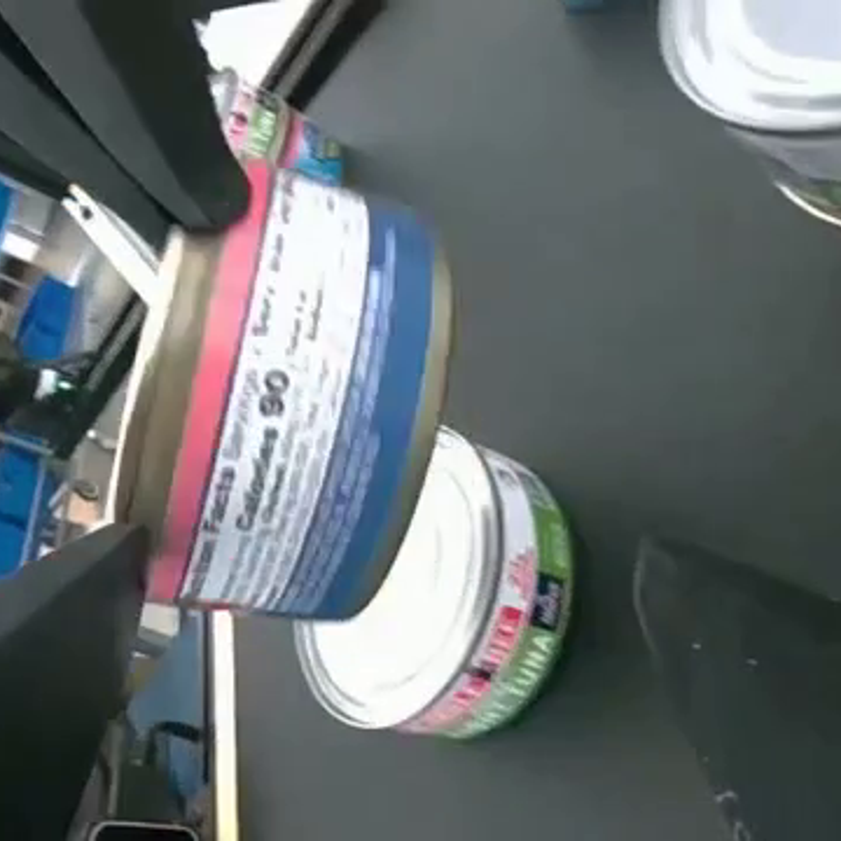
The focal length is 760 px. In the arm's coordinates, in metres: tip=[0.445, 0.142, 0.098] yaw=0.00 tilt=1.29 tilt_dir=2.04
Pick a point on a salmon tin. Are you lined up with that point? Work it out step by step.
Salmon tin: pixel (300, 398)
Where the gripper would land if it went straight down: (787, 684)
Error right in the picture ~ 0.006 m, ignoring height (the point only appears left of the landing spot because of the viewpoint)
Error up in the picture ~ 0.017 m
Picture right, in the arm's axes = (cos(yaw), sin(yaw)) = (cos(0.00), sin(0.00)) = (1.000, 0.000)
Picture up, in the arm's axes = (-sin(yaw), cos(yaw)) = (0.000, 1.000)
Move = error right * picture right + error up * picture up = 0.006 * (1.000, 0.000) + 0.017 * (0.000, 1.000) = (0.006, 0.017) m
Target = tip + move = (0.445, 0.142) + (0.006, 0.017) = (0.451, 0.159) m
Length of the move = sqrt(0.006**2 + 0.017**2) = 0.018 m
Lined up (within 0.02 m)? 0.018 < 0.02, so yes
